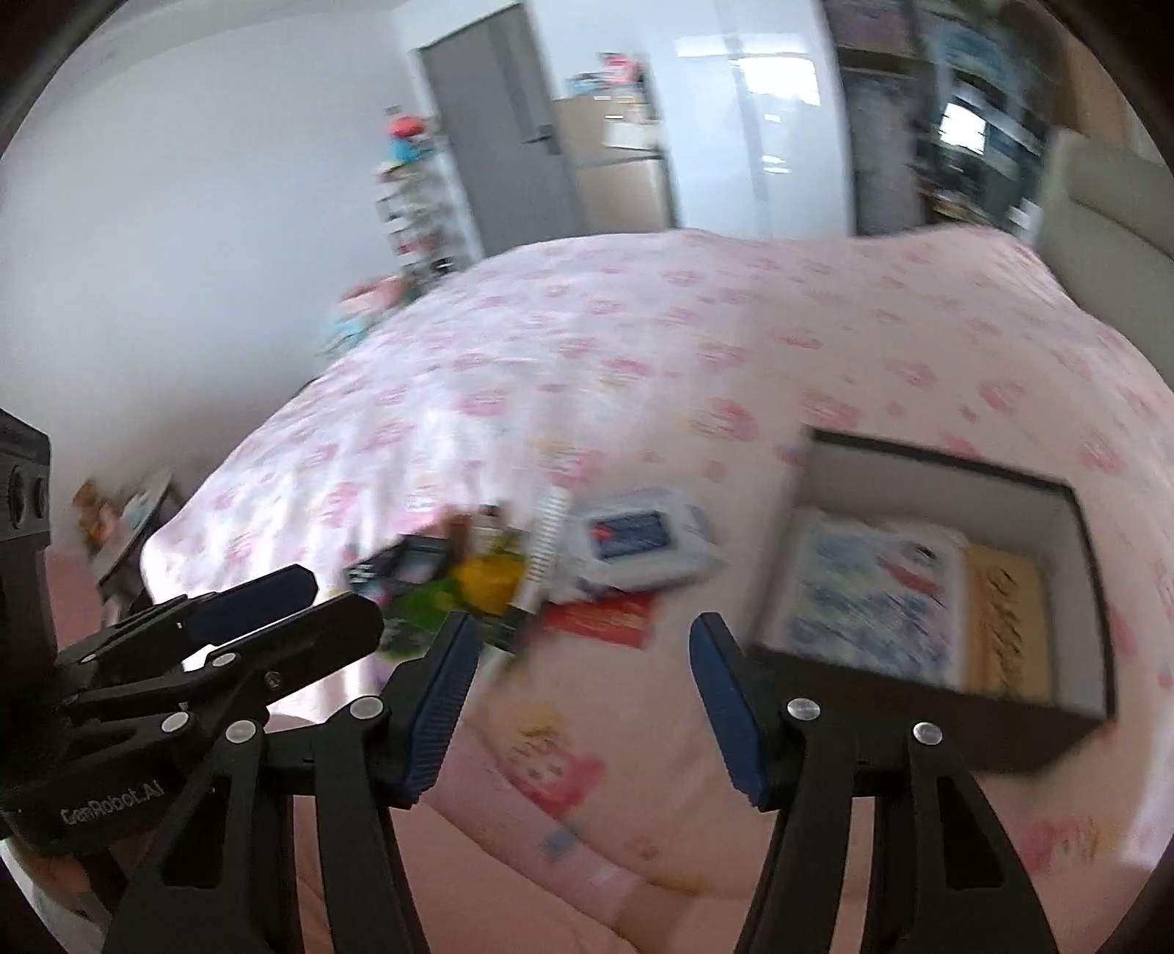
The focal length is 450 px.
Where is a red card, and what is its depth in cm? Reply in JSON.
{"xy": [602, 617], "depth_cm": 38.0}
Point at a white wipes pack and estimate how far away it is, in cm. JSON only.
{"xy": [643, 540], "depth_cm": 39.3}
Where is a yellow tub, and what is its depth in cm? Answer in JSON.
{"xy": [489, 580], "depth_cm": 38.7}
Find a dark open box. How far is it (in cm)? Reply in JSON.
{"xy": [947, 470], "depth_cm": 30.4}
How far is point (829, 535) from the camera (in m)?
0.351
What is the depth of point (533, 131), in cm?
186.6
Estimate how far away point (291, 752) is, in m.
0.061
